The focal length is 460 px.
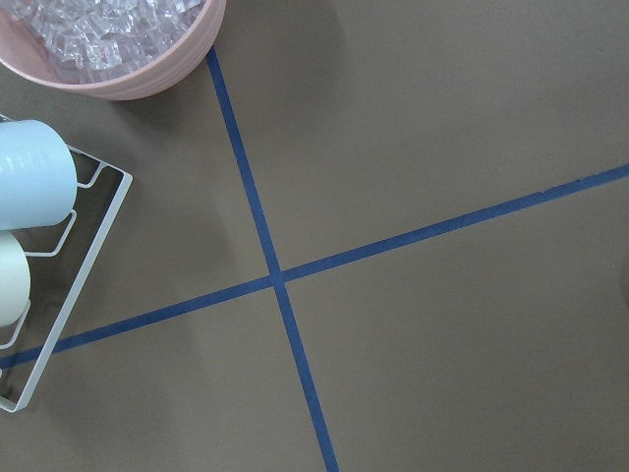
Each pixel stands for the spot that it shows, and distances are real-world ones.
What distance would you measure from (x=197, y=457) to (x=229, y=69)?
1.103 feet

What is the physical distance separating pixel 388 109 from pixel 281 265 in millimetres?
163

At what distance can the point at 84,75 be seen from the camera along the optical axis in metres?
0.359

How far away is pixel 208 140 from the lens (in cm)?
40.5

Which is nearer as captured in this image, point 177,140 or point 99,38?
point 99,38

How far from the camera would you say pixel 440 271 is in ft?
1.250

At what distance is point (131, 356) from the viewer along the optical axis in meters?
0.392

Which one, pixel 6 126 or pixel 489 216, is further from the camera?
pixel 489 216

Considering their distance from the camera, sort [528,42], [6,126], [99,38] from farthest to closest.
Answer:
[528,42], [99,38], [6,126]

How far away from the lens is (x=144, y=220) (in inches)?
15.83

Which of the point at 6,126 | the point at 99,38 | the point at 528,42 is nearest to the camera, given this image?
the point at 6,126

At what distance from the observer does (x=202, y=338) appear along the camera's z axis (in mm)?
390

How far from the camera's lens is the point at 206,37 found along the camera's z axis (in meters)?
0.340

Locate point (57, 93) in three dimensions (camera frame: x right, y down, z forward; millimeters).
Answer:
(-236, -133, 418)

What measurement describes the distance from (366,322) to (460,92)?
21.2cm

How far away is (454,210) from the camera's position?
0.385 meters

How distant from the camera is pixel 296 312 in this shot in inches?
15.21

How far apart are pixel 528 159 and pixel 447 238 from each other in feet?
0.312

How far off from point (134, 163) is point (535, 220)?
13.73 inches

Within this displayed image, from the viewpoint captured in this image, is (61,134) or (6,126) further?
(61,134)

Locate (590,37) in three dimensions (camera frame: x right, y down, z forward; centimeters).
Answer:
(23.6, -17.2, 39.0)

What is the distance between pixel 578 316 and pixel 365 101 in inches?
9.87

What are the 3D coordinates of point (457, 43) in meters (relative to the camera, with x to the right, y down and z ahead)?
(0.124, -0.170, 0.397)
